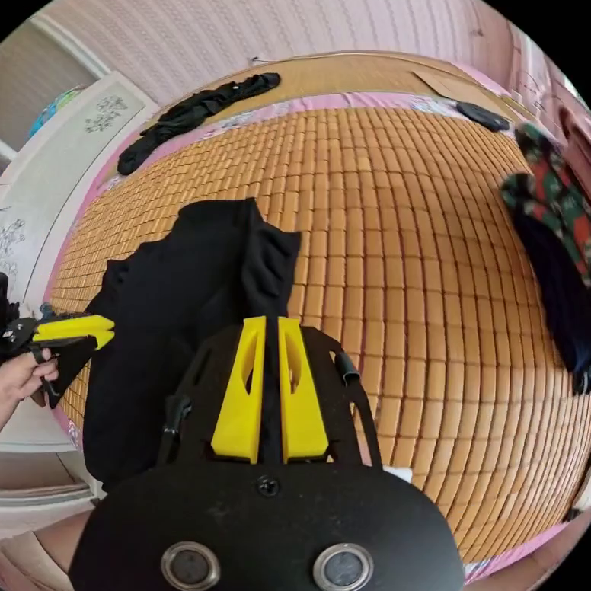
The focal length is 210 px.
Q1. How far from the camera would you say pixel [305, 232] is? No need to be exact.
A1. roughly 27 centimetres

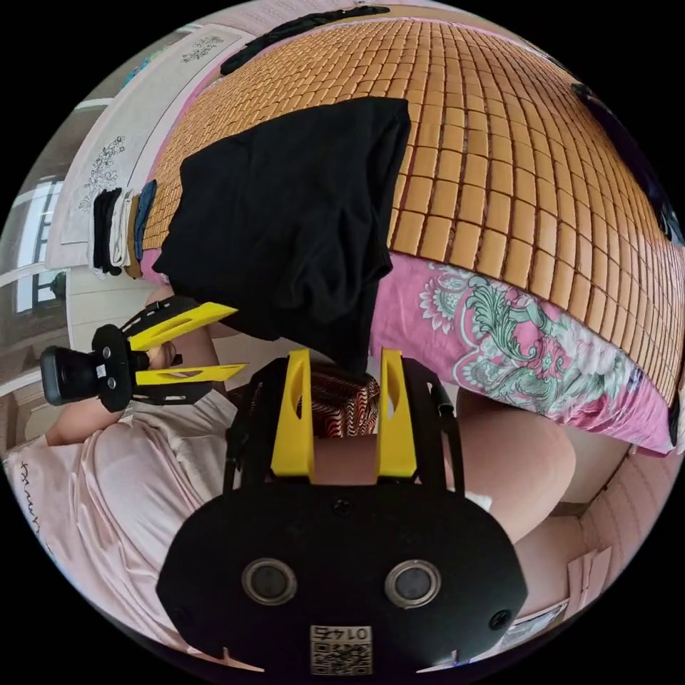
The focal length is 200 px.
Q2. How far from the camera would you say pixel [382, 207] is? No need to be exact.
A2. roughly 14 centimetres

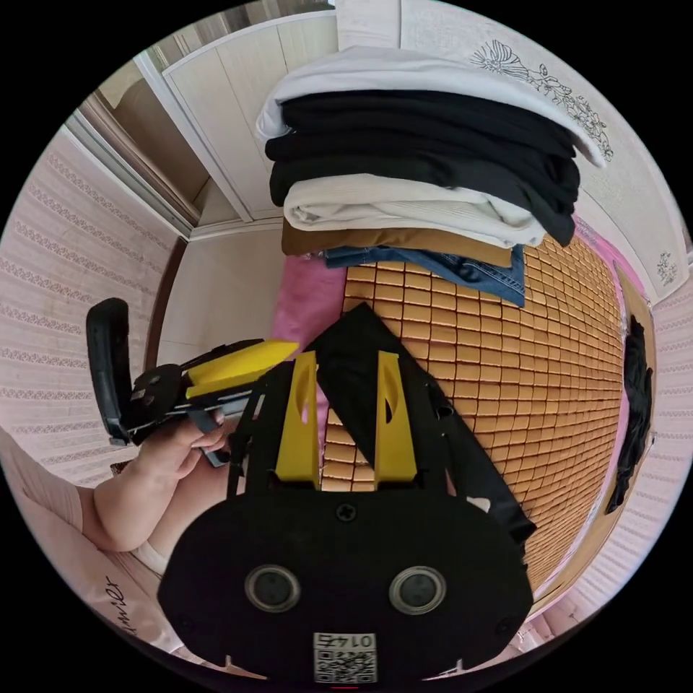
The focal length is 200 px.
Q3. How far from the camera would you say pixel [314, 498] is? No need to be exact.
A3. roughly 5 centimetres

